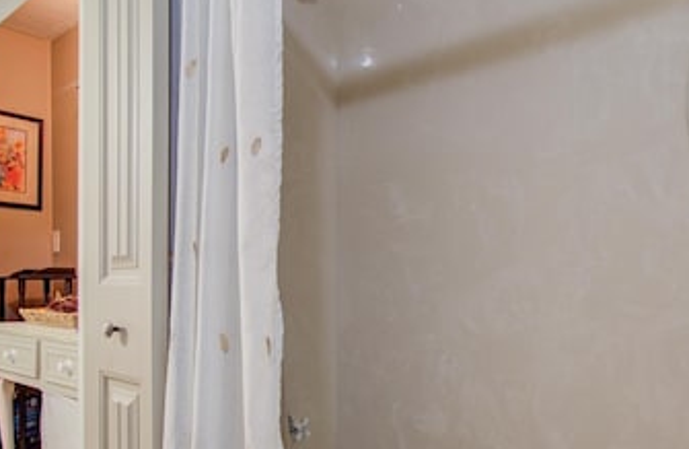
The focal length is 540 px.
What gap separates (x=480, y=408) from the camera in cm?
144

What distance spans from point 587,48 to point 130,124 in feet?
3.55

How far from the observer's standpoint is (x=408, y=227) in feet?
5.43

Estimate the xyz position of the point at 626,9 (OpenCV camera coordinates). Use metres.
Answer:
(0.65, -0.49, 1.32)

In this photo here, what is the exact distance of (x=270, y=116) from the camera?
3.07 feet

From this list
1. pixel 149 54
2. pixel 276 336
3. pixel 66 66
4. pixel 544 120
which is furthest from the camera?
pixel 66 66

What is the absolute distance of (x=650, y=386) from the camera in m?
1.20

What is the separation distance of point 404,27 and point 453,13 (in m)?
0.17

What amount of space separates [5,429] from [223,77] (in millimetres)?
2389

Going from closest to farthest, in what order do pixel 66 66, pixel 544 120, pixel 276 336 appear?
pixel 276 336
pixel 544 120
pixel 66 66

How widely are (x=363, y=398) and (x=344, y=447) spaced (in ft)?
0.63

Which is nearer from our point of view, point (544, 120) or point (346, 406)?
point (544, 120)

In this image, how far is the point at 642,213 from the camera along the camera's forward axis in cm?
125

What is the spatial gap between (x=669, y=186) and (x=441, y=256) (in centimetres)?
59

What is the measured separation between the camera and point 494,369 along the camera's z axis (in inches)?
56.5

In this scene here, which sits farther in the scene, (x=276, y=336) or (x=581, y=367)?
(x=581, y=367)

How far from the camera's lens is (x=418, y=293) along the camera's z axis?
63.4 inches

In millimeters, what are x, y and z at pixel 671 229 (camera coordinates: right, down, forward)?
(727, 18, 1210)

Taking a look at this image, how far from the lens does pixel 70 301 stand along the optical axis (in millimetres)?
2494

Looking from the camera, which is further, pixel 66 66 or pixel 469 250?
pixel 66 66

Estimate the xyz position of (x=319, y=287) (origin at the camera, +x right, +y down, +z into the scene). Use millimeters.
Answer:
(-80, 214, 1763)

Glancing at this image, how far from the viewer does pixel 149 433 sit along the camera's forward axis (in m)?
1.03

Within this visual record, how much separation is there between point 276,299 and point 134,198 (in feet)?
1.52
